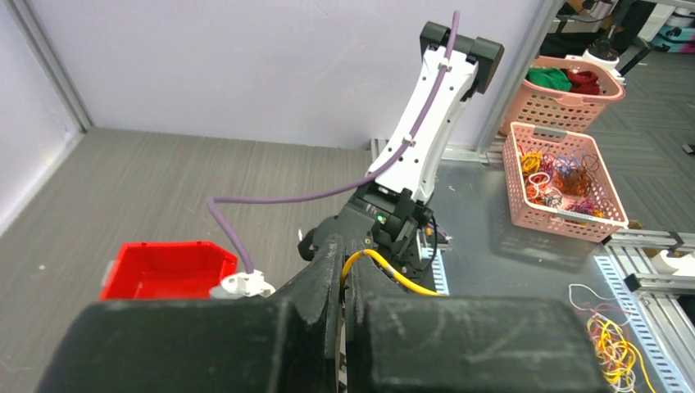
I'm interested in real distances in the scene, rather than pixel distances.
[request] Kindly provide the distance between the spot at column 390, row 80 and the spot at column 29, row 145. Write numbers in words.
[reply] seventy-eight centimetres
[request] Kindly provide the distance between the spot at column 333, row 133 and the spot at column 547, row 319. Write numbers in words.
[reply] ninety centimetres
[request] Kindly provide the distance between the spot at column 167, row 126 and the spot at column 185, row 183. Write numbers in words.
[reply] twenty-one centimetres
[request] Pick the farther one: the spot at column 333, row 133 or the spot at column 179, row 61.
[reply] the spot at column 333, row 133
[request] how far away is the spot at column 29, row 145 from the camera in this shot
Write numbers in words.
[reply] seventy-three centimetres
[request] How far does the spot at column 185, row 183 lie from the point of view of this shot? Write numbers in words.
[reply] seventy-eight centimetres
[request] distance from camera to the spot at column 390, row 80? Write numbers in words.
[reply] eighty centimetres
